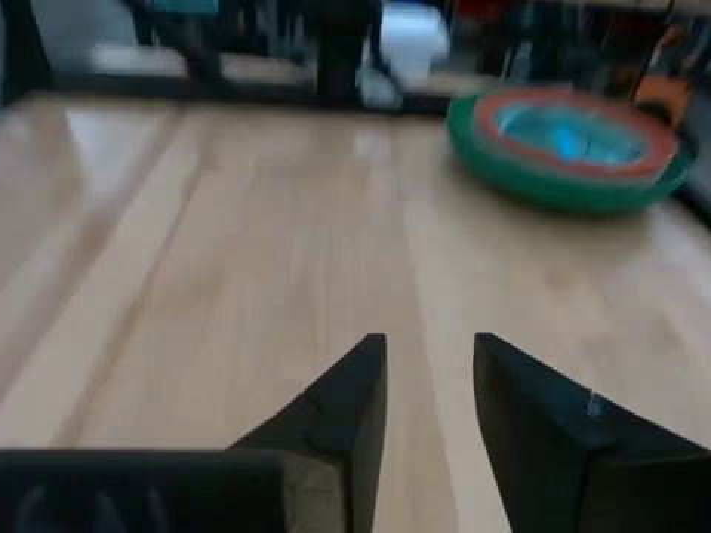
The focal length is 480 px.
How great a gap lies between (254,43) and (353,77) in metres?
2.42

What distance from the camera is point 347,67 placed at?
0.58m

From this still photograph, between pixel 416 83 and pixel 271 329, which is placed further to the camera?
pixel 416 83

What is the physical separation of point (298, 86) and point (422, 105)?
6.33 inches

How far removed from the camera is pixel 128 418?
25.4 cm

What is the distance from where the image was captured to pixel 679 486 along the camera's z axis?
0.134ft

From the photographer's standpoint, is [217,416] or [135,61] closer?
[217,416]

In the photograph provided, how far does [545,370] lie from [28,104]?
0.67 m

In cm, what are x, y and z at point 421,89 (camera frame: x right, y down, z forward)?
(8.8, -23.5, 63.1)

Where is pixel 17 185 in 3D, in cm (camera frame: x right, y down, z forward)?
(-29.4, -7.0, 42.9)

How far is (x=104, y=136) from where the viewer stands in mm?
514

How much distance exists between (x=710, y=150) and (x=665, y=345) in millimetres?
3219

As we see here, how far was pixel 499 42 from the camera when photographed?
279.0 cm

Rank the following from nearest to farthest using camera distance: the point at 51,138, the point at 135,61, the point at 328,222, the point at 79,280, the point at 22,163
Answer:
the point at 79,280 → the point at 328,222 → the point at 22,163 → the point at 51,138 → the point at 135,61

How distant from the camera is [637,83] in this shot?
252.2cm

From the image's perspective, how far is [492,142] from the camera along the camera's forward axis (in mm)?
444

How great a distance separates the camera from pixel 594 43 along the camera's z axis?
2.73m

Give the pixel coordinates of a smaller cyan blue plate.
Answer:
[556,141]
